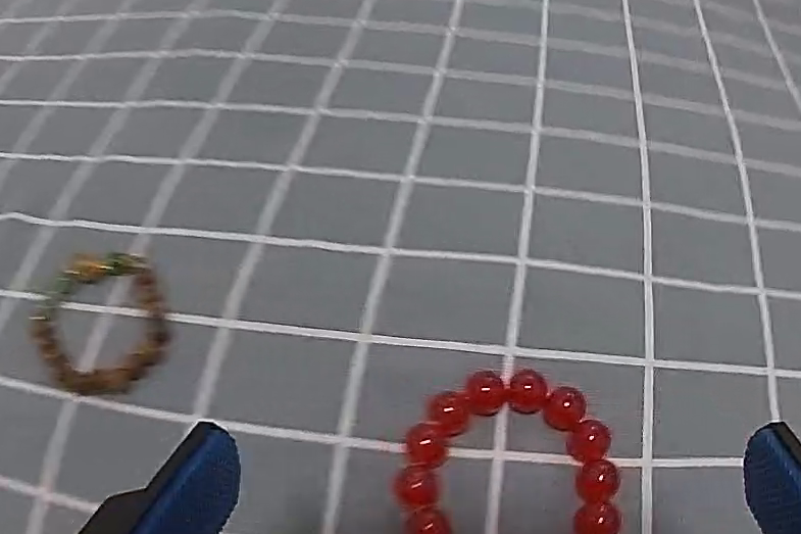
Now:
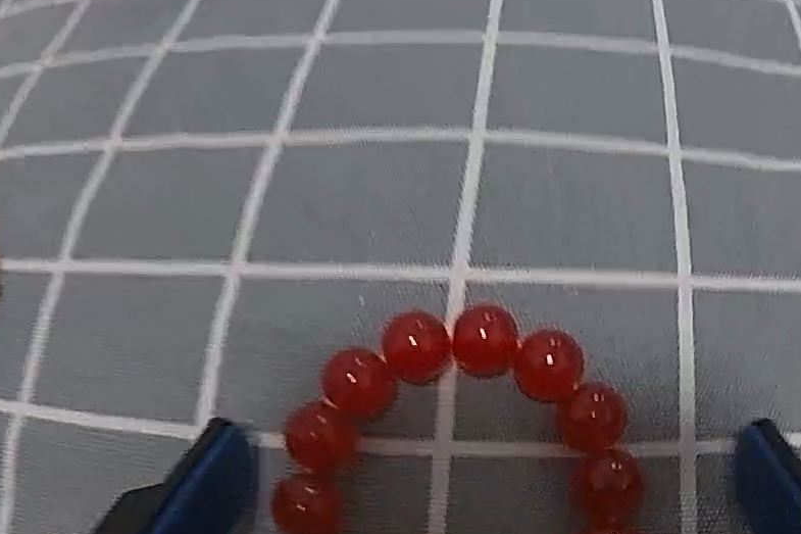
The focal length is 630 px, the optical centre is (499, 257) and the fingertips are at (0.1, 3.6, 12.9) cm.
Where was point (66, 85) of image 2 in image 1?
[210, 183]
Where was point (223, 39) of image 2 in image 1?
[338, 169]
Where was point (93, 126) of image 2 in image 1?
[241, 222]
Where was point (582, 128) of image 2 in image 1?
[589, 259]
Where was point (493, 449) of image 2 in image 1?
[529, 457]
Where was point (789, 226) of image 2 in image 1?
[724, 329]
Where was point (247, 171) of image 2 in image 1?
[367, 272]
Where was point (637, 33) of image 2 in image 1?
[629, 192]
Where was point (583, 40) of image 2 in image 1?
[592, 195]
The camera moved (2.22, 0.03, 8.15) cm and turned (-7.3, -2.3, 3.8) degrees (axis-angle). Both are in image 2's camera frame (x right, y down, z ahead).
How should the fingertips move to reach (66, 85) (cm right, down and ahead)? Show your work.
Same point in image 1: (210, 183)
Lens distortion: too large to triangulate
Estimated depth ≈ 15.6 cm
Right of the camera ≈ -13.4 cm
Down from the camera ≈ -5.3 cm
From the fingertips = (right, down, depth) - fingertips = (-13.4, -5.3, 15.6) - (0.1, 3.6, 12.9) = (-13.5, -8.9, 2.7) cm
Would closing now pinch that exact spot? no
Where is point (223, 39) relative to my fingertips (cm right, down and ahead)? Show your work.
Same point in image 1: (338, 169)
Lens distortion: too large to triangulate
Estimated depth ≈ 16.5 cm
Right of the camera ≈ -8.1 cm
Down from the camera ≈ -6.4 cm
From the fingertips = (right, down, depth) - fingertips = (-8.1, -6.4, 16.5) - (0.1, 3.6, 12.9) = (-8.2, -10.0, 3.6) cm
Would closing now pinch that exact spot? no
